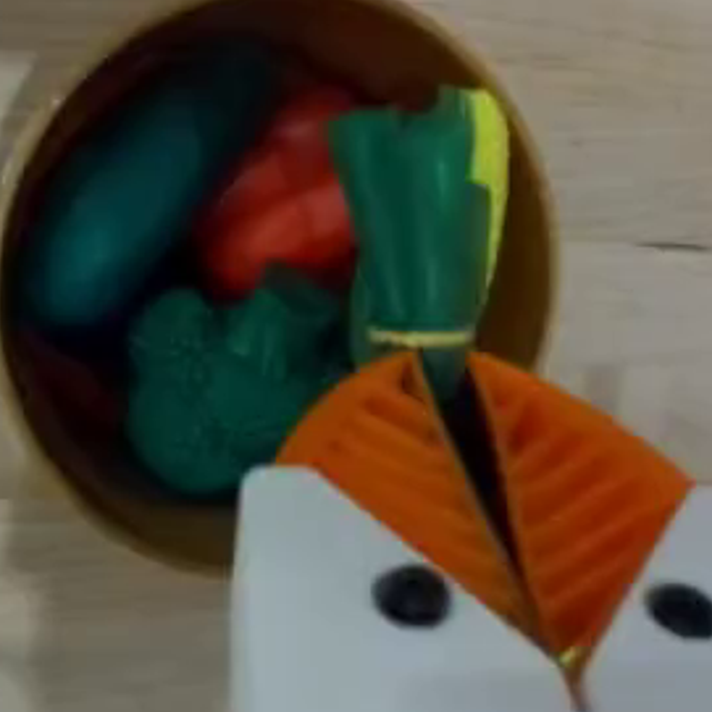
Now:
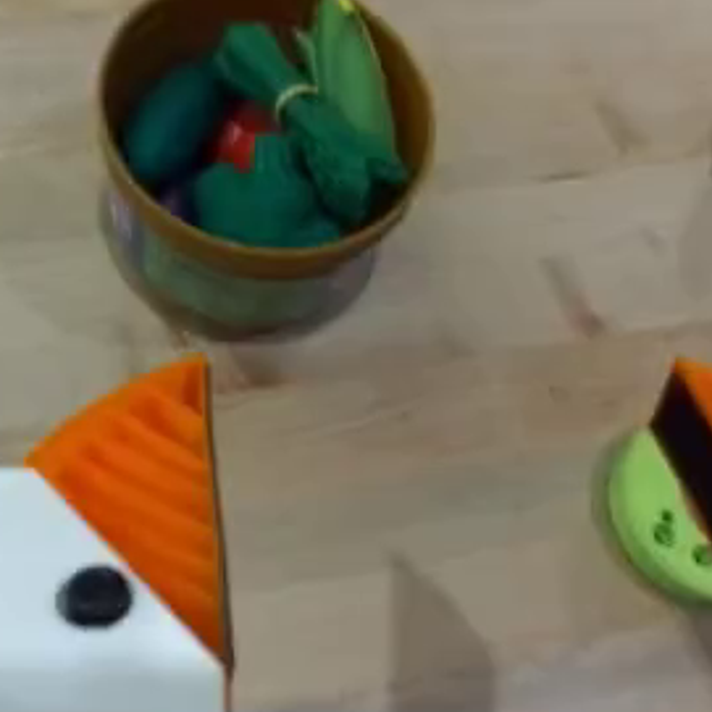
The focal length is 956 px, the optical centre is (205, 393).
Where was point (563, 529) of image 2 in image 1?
out of view
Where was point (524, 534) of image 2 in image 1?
out of view
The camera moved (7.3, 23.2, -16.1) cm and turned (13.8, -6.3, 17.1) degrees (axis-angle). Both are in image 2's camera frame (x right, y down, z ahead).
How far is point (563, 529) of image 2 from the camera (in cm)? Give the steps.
Same point in image 1: out of view, so can't triangulate
Depth ≈ 35.9 cm
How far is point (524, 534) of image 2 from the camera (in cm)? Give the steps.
Same point in image 1: out of view, so can't triangulate
Depth ≈ 35.6 cm
